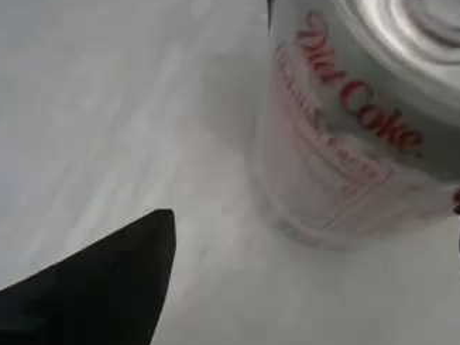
jaw tip to the can located at (452, 58) distance (millimetres):
54
